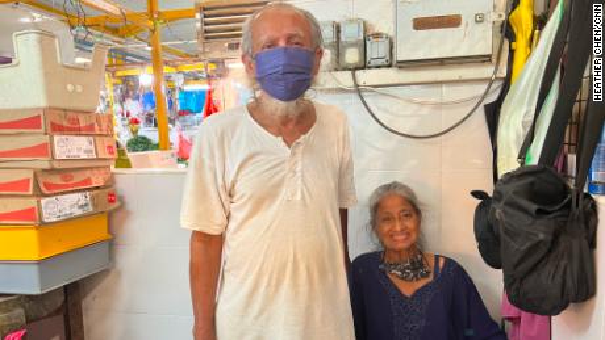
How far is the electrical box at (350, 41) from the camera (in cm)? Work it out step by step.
Endpoints: (351, 18), (351, 69)
Real span ≈ 21.5 cm
Span in the image = 69 − 18 = 51 px
Focal length ≈ 400 px
Distance from the camera = focal length × real span ÷ span in the image = 400 × 21.5 ÷ 51 = 168.6 cm
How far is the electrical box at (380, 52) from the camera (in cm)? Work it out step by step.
Endpoints: (378, 32), (378, 67)
Real span ≈ 14.7 cm
Span in the image = 67 − 32 = 35 px
Distance from the camera = focal length × real span ÷ span in the image = 400 × 14.7 ÷ 35 = 168.0 cm
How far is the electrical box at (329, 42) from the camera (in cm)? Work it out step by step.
Endpoints: (328, 20), (331, 71)
Real span ≈ 21.8 cm
Span in the image = √((331 − 328)² + (71 − 20)²) = 51 px
Distance from the camera = focal length × real span ÷ span in the image = 400 × 21.8 ÷ 51 = 171.0 cm
